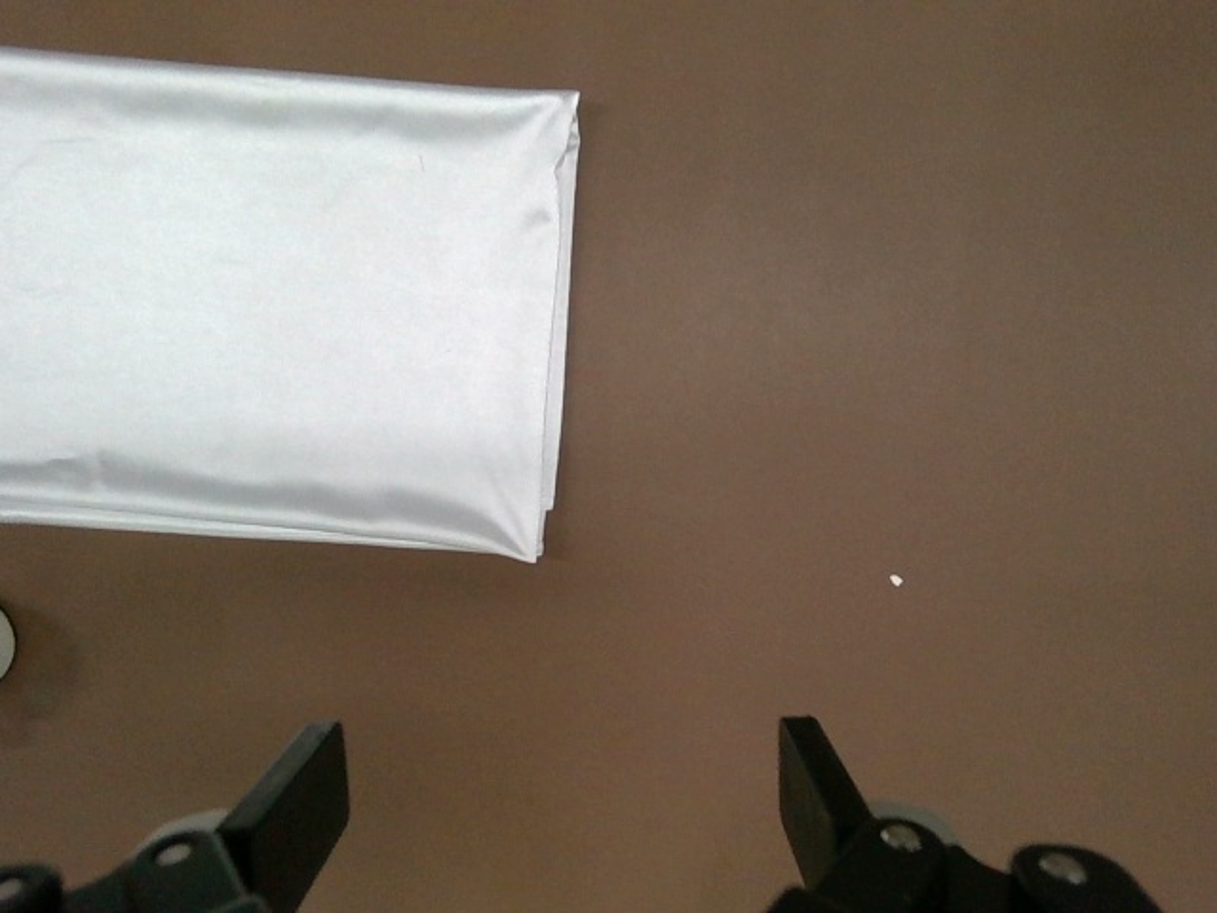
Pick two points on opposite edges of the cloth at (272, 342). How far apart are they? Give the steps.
Actual span ≈ 35.0 cm
Endpoints: (258, 538), (292, 75)
Apparent span = √((292 - 258)² + (538 - 75)²) = 464 px
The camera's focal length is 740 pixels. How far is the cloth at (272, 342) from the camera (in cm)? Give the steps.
Distance from the camera = focal length · actual span / apparent span = 740 · 35.0 / 464 = 55.8 cm
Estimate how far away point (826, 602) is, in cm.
59.5
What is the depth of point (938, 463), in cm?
58.2
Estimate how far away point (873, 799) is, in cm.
61.6
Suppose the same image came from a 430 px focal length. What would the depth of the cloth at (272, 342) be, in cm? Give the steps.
Distance from the camera = focal length · actual span / apparent span = 430 · 35.0 / 464 = 32.4 cm
